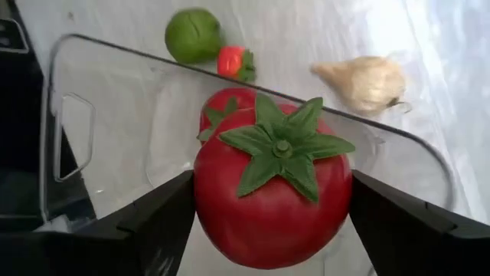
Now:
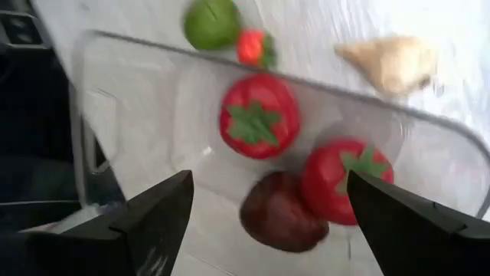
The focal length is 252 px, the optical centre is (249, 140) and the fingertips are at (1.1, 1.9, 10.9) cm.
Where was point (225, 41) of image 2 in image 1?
[205, 54]
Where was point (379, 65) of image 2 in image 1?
[350, 83]
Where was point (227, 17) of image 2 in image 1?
[207, 31]
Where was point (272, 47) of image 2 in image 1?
[250, 62]
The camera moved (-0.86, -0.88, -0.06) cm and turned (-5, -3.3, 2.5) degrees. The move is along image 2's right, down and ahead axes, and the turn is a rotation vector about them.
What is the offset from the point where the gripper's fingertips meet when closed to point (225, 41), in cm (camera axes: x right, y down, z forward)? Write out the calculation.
Match in image 1: (205, 54)
Lens distortion: small
Corrected for the turn = (205, 54) rotated by (5, 3.3, -2.5) degrees = (214, 31)
Shift in x = 214 − 225 = -11 px
Pixels from centre = 214 − 249 = -35 px
Depth = (focal length × move right − pixels from centre × move ahead) ÷ shift = (252 × (-0.86) − (-35) × (-0.06)) ÷ (-11) = (-216.72 − 2.1) ÷ (-11) = -218.82 ÷ (-11) = 19.9 cm
Right of the camera = (x − centre x) × depth ÷ focal length = (225 − 249) × 19.9 ÷ 252 = -1.9 cm
Down from the camera = (y − centre y) × depth ÷ focal length = (41 − 140) × 19.9 ÷ 252 = -7.8 cm
From the fingertips = (right, down, depth) − fingertips = (-1.9, -7.8, 19.9) − (1.1, 1.9, 10.9) = (-3.0, -9.7, 9.0) cm
Between the fingers? no
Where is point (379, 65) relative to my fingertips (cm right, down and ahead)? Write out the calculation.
Match in image 1: (350, 83)
Lens distortion: small
Corrected for the turn = (350, 83) rotated by (5, 3.3, -2.5) degrees = (367, 53)
Shift in x = 367 − 379 = -12 px
Pixels from centre = 367 − 249 = 118 px
Depth = (focal length × move right − pixels from centre × move ahead) ÷ shift = (252 × (-0.86) − 118 × (-0.06)) ÷ (-12) = (-216.72 − (-7.08)) ÷ (-12) = -209.64 ÷ (-12) = 17.5 cm
Right of the camera = (x − centre x) × depth ÷ focal length = (379 − 249) × 17.5 ÷ 252 = 9.0 cm
Down from the camera = (y − centre y) × depth ÷ focal length = (65 − 140) × 17.5 ÷ 252 = -5.2 cm
From the fingertips = (right, down, depth) − fingertips = (9.0, -5.2, 17.5) − (1.1, 1.9, 10.9) = (7.9, -7.1, 6.6) cm
Between the fingers? no
